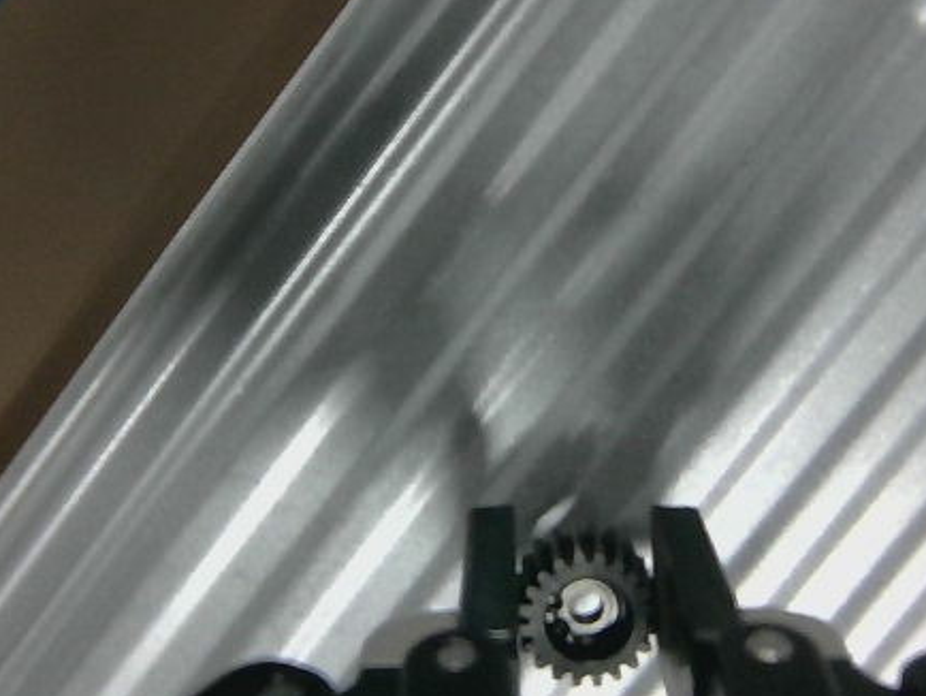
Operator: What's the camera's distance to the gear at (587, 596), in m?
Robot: approx. 0.152 m
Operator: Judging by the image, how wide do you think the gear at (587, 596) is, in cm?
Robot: approx. 1.6 cm
